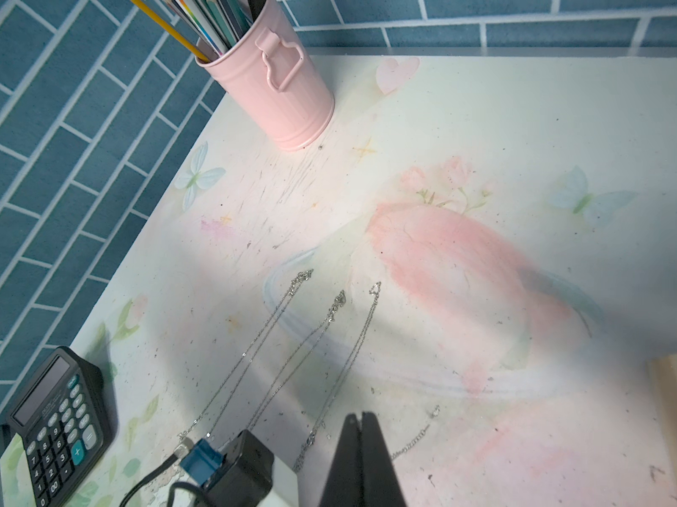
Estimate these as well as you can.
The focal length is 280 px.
1. How far does the camera sit from the calculator seen at [59, 421], in millimeters?
357 mm
2. How distant is point [214, 231] from the calculator seen at [59, 421], in millimeters?
279 mm
3. Depth to point [98, 360], please. Measure in millimeters.
408 mm
4. Measure point [285, 438] to point [321, 197], straight line. Measure in millimeters.
215 mm
5. What is the distance between point [411, 301] and point [299, 52], measured point to point, in millimeters?
244 mm
6. Going by depth from the camera, is point [214, 231] the nearer one relative to point [285, 438]? (Y/N)
N
7. Out of point [299, 52] and point [411, 301], which one is the farther away?
point [299, 52]
